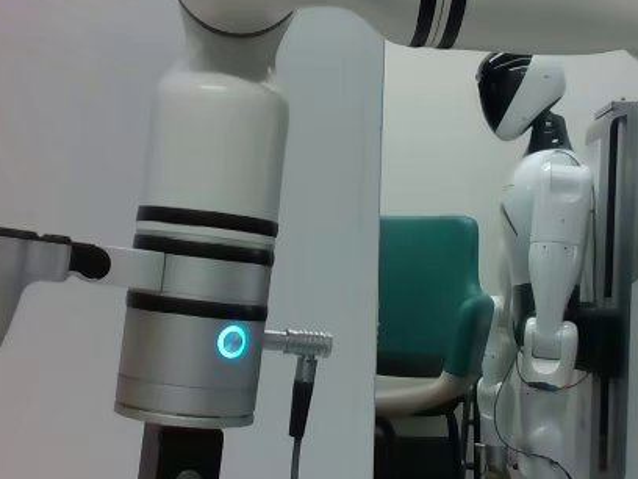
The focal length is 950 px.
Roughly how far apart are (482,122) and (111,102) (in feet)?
6.200

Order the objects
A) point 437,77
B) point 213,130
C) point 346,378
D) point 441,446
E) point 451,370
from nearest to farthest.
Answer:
point 213,130, point 346,378, point 451,370, point 441,446, point 437,77

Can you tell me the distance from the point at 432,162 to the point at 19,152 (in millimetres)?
1877

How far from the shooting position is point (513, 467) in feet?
6.586

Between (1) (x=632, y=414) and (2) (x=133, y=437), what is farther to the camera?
(1) (x=632, y=414)

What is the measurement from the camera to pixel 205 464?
0.473 metres

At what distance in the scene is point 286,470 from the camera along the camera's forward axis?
0.794 meters

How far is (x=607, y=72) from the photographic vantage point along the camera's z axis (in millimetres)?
2560

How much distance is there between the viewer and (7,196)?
31.94 inches

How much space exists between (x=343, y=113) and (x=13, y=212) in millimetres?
290

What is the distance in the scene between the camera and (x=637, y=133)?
1902 mm

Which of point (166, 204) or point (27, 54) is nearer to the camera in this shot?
point (166, 204)

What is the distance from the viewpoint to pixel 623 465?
1929mm

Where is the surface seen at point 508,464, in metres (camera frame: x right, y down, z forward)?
(0.431, 0.510, 2.153)

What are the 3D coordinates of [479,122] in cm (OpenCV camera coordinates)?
(43.3, -31.5, 257.9)

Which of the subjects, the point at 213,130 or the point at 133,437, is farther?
the point at 133,437

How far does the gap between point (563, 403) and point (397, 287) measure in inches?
16.06

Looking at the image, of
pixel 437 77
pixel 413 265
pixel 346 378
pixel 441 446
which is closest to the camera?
pixel 346 378

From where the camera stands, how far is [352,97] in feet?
2.572

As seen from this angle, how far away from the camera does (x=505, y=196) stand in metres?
2.006

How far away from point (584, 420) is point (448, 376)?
52.6 centimetres

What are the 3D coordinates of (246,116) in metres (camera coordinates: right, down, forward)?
(-0.035, -0.060, 0.466)

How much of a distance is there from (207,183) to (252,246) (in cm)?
3.8
